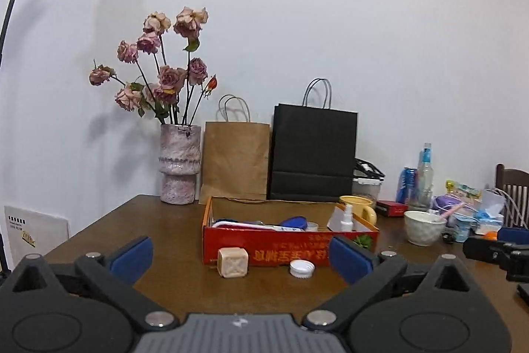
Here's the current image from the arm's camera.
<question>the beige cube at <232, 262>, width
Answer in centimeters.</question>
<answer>I'd put it at 4.9 centimeters.</answer>
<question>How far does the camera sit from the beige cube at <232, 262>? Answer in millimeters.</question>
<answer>Depth: 416 millimeters.</answer>
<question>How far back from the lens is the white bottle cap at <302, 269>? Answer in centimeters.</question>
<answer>Close to 43.1 centimeters.</answer>
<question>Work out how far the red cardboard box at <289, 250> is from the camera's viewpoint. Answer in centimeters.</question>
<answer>I'd say 46.0 centimeters.</answer>
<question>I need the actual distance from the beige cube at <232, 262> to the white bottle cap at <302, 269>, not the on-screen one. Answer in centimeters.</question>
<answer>About 11.7 centimeters.</answer>
